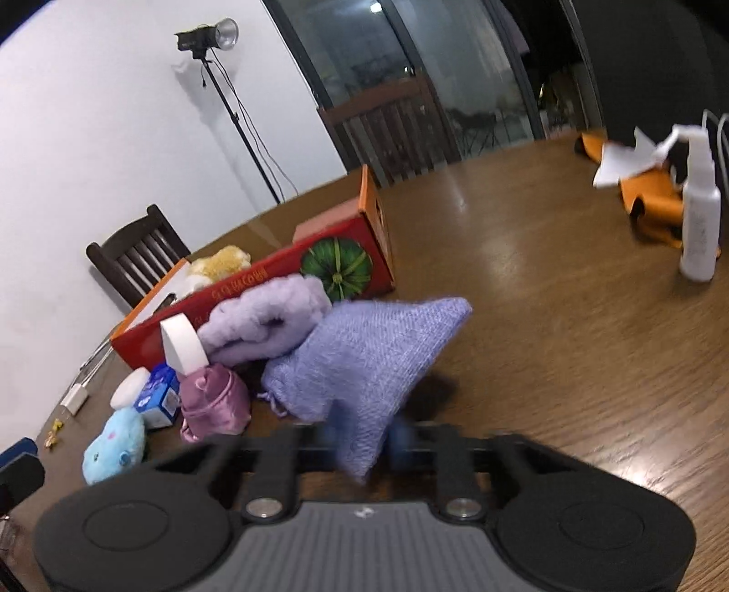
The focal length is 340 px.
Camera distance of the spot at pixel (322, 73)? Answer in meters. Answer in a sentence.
The spot at pixel (322, 73) appears at a camera distance of 1.50 m.
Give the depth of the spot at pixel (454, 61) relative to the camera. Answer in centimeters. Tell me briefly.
The spot at pixel (454, 61) sits 143 cm from the camera.
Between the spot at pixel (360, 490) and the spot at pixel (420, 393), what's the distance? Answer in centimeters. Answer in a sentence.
As the crow flies, the spot at pixel (360, 490) to the spot at pixel (420, 393) is 6 cm.
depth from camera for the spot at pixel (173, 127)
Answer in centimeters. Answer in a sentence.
The camera is separated from the spot at pixel (173, 127) by 123 cm.
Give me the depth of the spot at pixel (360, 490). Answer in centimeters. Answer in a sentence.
Seen from the camera, the spot at pixel (360, 490) lies at a depth of 15 cm.
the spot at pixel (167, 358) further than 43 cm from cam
No.
